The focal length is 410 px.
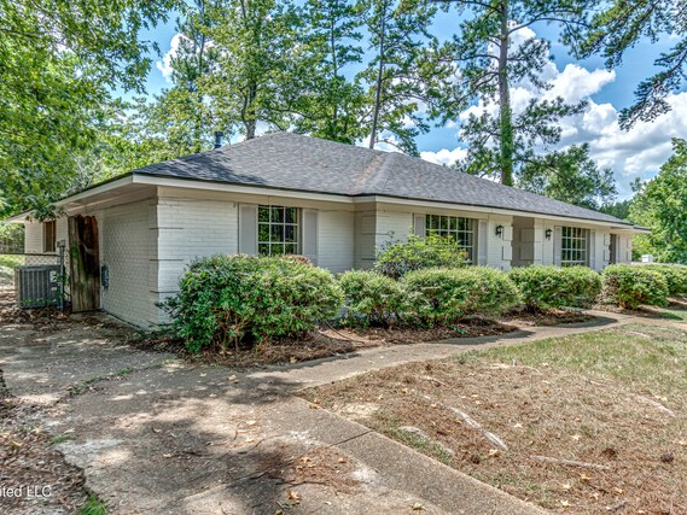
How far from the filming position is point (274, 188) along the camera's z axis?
8074mm

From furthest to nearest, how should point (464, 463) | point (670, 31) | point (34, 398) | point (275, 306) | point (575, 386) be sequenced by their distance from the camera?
point (670, 31) → point (275, 306) → point (575, 386) → point (34, 398) → point (464, 463)

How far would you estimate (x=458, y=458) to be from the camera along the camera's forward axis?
3037 mm

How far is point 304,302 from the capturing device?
21.3 feet

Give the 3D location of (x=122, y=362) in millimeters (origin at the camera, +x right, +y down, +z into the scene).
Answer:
(-3066, 1456, 5613)

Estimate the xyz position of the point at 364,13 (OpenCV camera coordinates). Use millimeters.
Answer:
(1083, -13085, 22103)

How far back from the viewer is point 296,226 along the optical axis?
9.38 m

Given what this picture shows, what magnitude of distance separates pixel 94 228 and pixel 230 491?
935cm

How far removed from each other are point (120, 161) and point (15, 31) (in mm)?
10627

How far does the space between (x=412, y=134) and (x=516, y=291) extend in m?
17.5

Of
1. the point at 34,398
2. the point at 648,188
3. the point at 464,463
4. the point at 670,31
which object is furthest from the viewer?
the point at 648,188

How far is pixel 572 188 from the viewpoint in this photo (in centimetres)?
2592

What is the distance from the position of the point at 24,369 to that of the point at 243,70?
693 inches

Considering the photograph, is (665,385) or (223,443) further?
(665,385)

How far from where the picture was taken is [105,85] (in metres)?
10.4

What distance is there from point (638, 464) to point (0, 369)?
6866 millimetres

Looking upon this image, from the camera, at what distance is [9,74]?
782 cm

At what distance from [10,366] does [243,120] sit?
17.8m

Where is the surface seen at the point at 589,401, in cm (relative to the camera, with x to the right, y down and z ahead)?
(260, 152, 442)

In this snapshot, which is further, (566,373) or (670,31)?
(670,31)

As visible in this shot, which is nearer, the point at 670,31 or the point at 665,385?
the point at 665,385

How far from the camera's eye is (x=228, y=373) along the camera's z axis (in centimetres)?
507

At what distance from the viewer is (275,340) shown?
645cm
